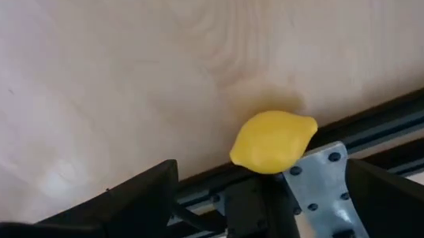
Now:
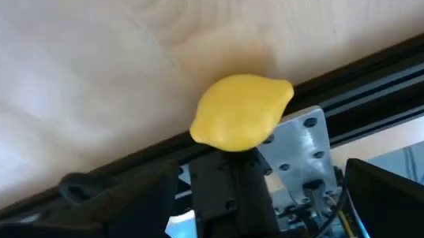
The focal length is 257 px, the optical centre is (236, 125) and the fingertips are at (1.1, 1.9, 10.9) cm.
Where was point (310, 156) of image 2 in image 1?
[337, 197]
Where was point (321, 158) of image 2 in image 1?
[348, 201]
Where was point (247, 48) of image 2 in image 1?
[280, 91]
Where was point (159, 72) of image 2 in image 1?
[211, 108]
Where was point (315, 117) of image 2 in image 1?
[338, 152]
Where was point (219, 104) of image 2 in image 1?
[255, 132]
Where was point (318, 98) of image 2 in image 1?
[341, 136]
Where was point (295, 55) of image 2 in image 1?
[320, 99]
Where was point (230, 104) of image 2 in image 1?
[266, 132]
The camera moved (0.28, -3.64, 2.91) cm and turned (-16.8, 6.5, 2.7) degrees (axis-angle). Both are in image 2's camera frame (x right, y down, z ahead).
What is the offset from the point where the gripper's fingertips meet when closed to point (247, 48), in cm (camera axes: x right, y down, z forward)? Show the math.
Same point in image 1: (280, 91)
Lens distortion: small
With the camera's turn undone = (280, 91) rotated by (16.8, -6.5, -2.7) degrees = (249, 8)
Disparity in y = 8 - 48 = -40 px
Pixels from centre = 8 - 125 = -117 px
Depth = (focal length × move down - pixels from centre × move ahead) / disparity = (257 × (-3.64) - (-117) × 2.91) / (-40) = (-935.48 - (-340.47)) / (-40) = -595.01 / (-40) = 14.9 cm
Right of the camera = (x - centre x) × depth / focal length = (247 - 236) × 14.9 / 257 = 0.6 cm
Down from the camera = (y - centre y) × depth / focal length = (48 - 125) × 14.9 / 257 = -4.5 cm
From the fingertips = (right, down, depth) - fingertips = (0.6, -4.5, 14.9) - (1.1, 1.9, 10.9) = (-0.5, -6.4, 4.0) cm
If I closed now, would that point be between the fingertips? no
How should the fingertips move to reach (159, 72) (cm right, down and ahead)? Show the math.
Same point in image 1: (211, 108)
Lens distortion: small
With the camera's turn undone = (211, 108) rotated by (16.8, -6.5, -2.7) degrees = (176, 29)
Disparity in y = 29 - 72 = -43 px
Pixels from centre = 29 - 125 = -96 px
Depth = (focal length × move down - pixels from centre × move ahead) / disparity = (257 × (-3.64) - (-96) × 2.91) / (-43) = (-935.48 - (-279.36)) / (-43) = -656.12 / (-43) = 15.3 cm
Right of the camera = (x - centre x) × depth / focal length = (159 - 236) × 15.3 / 257 = -4.6 cm
Down from the camera = (y - centre y) × depth / focal length = (72 - 125) × 15.3 / 257 = -3.2 cm
From the fingertips = (right, down, depth) - fingertips = (-4.6, -3.2, 15.3) - (1.1, 1.9, 10.9) = (-5.7, -5.1, 4.4) cm
If I closed now, would that point be between the fingertips? no
